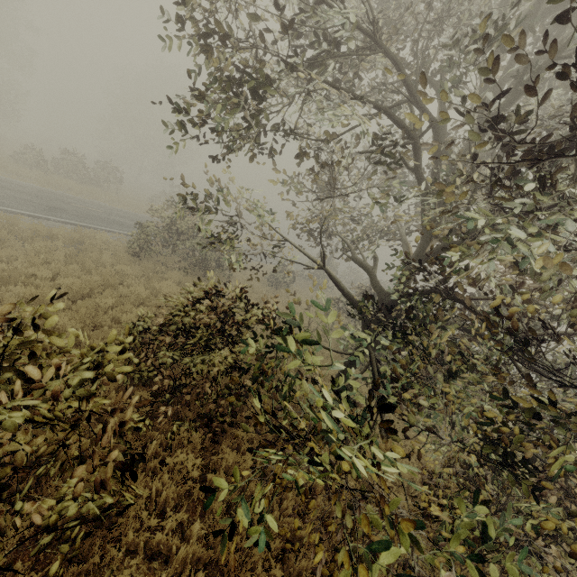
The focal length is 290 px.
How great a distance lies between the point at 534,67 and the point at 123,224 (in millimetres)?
19835

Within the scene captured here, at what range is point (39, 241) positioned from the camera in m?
10.5

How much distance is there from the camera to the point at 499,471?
12.9 ft

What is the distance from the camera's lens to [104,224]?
16469 millimetres

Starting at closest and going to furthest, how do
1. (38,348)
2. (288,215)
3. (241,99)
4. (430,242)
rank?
1. (38,348)
2. (241,99)
3. (288,215)
4. (430,242)

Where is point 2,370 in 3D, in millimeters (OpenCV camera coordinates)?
(-2457, 708, 2477)

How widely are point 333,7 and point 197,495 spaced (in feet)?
26.3

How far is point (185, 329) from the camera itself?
538cm

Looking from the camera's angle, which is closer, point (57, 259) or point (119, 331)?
point (119, 331)

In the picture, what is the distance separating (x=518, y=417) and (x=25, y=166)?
3238 centimetres

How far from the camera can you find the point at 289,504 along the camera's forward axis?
496cm

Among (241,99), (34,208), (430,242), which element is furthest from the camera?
(34,208)

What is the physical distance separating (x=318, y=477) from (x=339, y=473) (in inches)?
8.5

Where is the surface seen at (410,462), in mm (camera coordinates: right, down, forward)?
(2967, 4238, 7008)

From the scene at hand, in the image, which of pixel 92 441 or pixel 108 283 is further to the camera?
pixel 108 283

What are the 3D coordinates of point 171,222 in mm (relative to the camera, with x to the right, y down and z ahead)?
(-5346, -3034, 13211)

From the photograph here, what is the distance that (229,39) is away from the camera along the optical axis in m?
4.31

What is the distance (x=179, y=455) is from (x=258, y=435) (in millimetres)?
2068

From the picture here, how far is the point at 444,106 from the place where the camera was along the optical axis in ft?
21.2

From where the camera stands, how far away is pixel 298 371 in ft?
14.0

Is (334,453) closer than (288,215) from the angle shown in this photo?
Yes

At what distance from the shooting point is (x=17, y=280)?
787cm

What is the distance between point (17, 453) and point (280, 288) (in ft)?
59.6
